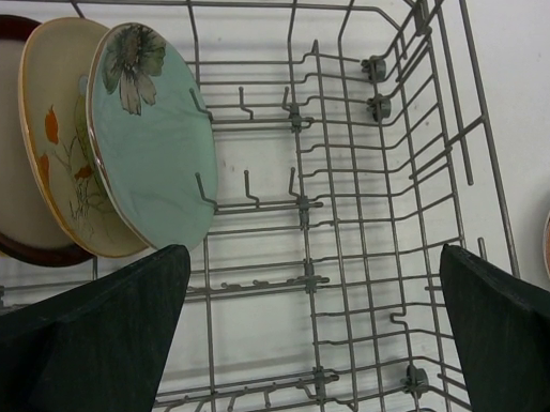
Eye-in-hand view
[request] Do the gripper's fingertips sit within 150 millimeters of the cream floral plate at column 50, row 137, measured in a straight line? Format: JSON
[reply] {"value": false}
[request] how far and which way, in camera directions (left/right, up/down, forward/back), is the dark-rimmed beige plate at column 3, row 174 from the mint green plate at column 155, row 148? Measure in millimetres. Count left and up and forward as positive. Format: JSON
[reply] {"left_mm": 82, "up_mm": -28, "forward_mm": -65}
